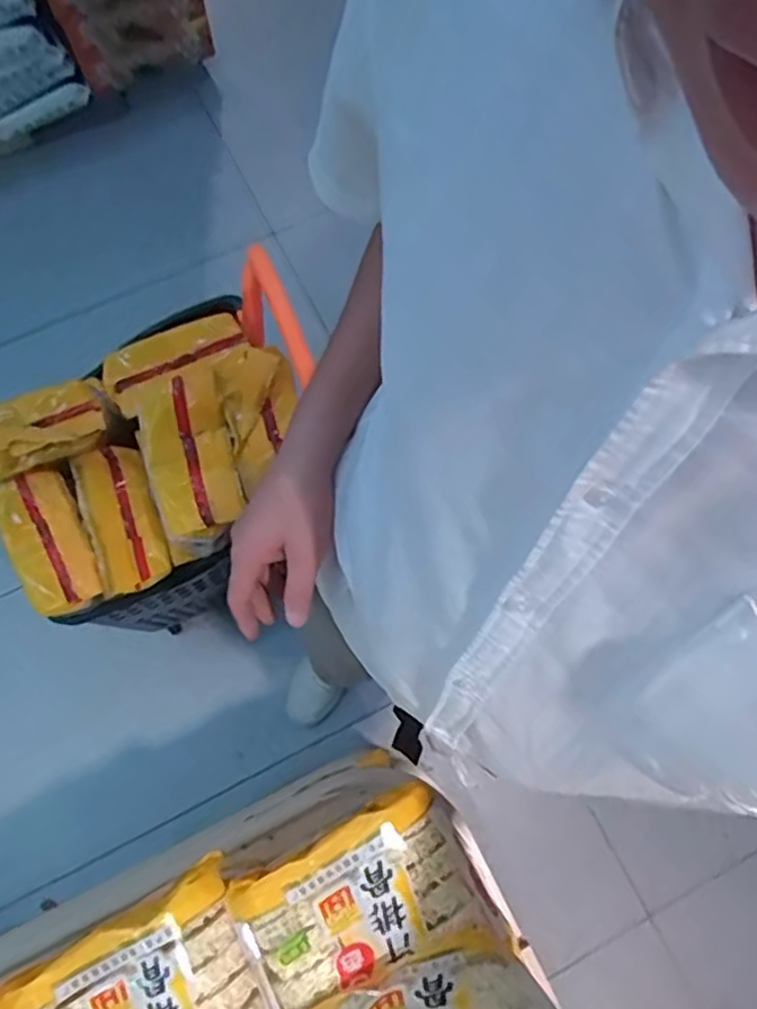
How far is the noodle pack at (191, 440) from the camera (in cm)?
84.4
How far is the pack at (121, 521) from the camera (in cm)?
97.3
